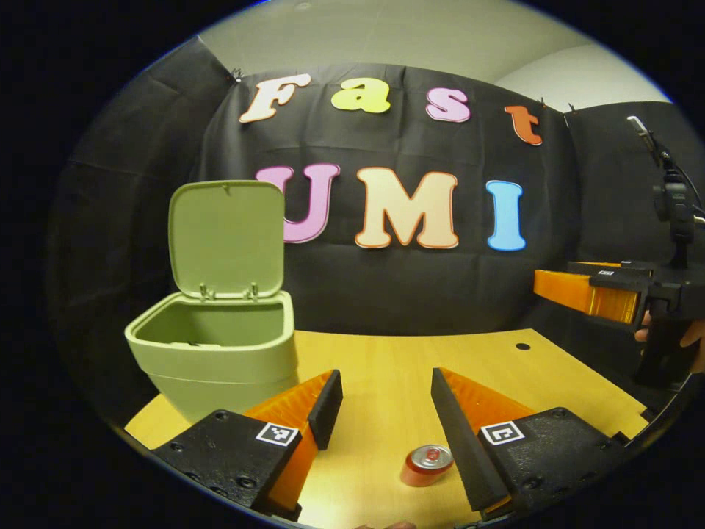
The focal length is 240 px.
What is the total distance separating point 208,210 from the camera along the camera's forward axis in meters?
0.298

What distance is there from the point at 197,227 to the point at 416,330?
759 mm

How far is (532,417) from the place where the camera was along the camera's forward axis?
2.03 inches

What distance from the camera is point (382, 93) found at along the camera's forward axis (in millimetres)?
661

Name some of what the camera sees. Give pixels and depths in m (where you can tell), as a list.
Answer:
- desk [388, 367]: 0.503 m
- garbage bin [219, 353]: 0.179 m
- pop can [427, 466]

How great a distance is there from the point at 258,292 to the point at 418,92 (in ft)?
3.117

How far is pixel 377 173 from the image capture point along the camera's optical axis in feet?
2.269

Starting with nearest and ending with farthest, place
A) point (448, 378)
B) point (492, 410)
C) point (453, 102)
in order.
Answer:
1. point (492, 410)
2. point (448, 378)
3. point (453, 102)

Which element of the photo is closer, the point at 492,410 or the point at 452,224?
the point at 492,410

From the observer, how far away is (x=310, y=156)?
0.704 meters

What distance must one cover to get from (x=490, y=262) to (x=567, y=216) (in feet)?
1.263

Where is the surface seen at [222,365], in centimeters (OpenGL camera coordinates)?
(-13.2, -10.9, -18.1)

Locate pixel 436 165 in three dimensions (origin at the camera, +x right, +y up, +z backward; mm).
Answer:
(270, 381, -679)

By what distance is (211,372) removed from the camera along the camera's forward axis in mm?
179

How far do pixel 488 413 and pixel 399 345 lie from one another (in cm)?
57.2

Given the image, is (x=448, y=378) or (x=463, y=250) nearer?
(x=448, y=378)

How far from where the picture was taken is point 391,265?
2.413 ft

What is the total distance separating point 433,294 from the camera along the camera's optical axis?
2.439 feet
